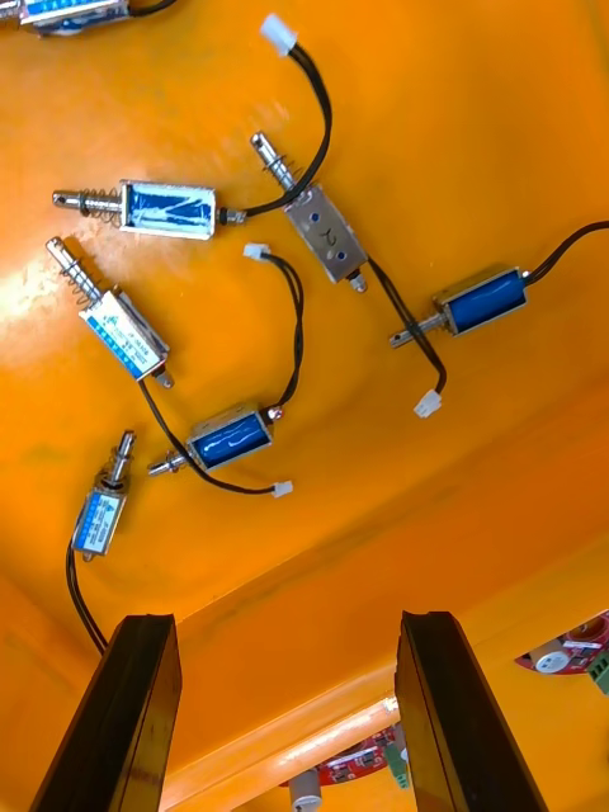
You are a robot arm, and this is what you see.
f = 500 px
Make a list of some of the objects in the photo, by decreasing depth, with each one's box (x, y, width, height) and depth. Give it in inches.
red circuit board: [317, 727, 78, 60]; 10.5 in
red circuit board: [515, 612, 94, 63]; 10.0 in

